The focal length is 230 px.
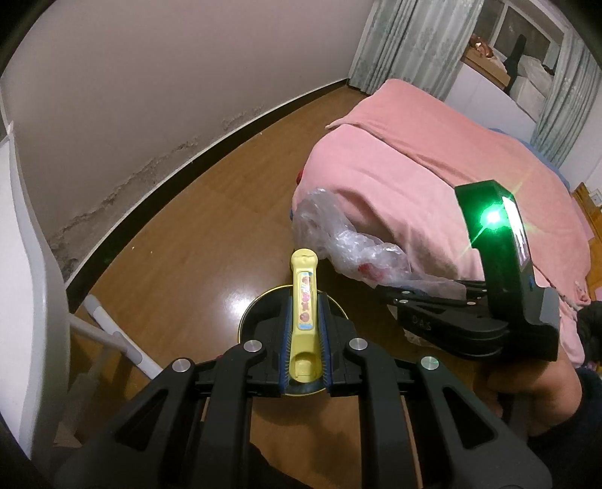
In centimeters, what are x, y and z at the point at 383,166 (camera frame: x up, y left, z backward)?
(19.5, -20.3, -52.6)

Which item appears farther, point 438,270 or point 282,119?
point 282,119

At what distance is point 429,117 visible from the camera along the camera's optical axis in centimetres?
94.0

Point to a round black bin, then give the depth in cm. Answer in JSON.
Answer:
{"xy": [260, 305], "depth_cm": 49.8}

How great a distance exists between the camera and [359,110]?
73.9cm

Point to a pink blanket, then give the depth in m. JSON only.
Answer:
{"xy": [414, 169], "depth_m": 0.578}

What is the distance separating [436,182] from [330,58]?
5.293ft

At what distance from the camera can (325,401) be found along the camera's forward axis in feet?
1.909

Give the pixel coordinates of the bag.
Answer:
(331,233)

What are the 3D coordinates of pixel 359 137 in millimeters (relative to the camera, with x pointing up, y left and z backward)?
(303, -162, -590)

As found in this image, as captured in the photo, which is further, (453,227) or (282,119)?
(282,119)

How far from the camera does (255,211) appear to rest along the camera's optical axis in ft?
3.006

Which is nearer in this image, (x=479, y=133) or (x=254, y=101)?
(x=254, y=101)

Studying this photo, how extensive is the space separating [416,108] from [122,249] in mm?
1532

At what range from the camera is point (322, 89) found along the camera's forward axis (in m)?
1.716

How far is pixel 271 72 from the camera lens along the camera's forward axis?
3.224 feet

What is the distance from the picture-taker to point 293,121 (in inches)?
55.54

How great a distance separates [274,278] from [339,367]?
2.348ft

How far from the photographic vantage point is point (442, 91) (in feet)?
5.453

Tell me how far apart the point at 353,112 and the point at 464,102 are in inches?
77.64
